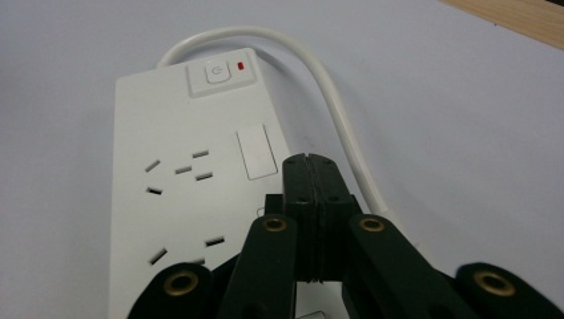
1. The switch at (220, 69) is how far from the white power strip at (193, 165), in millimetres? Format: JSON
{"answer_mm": 62}
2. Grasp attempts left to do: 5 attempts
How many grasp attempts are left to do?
5 attempts
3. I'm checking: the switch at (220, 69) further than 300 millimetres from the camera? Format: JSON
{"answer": false}
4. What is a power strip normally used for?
It is used to plug several electrical devices into a single wall outlet.
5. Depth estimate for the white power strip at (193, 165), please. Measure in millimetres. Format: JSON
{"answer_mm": 136}
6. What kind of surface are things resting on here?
They are resting on a smooth, plain, pale greyish-white surface.
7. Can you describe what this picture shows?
A black gripper with brass-coloured joints reaches over a white power strip with a white cable, lying on a pale surface.
